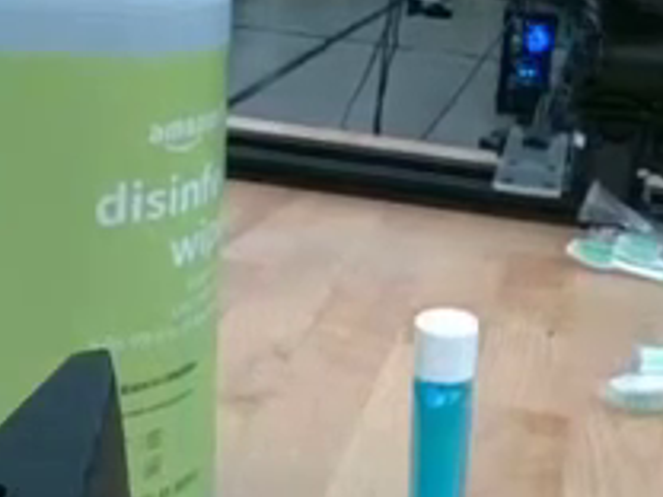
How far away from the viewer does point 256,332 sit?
552 millimetres

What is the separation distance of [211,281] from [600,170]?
45.6 cm

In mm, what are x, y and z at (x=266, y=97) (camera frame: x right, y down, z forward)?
(-246, -598, 4108)

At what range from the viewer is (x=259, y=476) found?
1.409 feet

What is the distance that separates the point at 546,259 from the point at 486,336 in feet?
0.448

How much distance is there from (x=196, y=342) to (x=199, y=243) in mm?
35

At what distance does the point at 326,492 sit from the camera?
1.375 feet

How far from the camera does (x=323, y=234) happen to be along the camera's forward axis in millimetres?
700

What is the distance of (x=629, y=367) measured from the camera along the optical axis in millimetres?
537

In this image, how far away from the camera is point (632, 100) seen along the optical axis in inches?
27.95

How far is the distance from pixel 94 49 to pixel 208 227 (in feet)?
0.236

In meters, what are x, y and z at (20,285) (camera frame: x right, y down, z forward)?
(-0.089, 0.010, 0.311)

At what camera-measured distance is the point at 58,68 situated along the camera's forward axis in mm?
287

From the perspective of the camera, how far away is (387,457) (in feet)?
1.464

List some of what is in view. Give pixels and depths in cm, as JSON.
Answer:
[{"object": "small blue bottle", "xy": [441, 434], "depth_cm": 36.5}, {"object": "green wipes canister", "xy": [55, 218], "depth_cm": 30.4}]
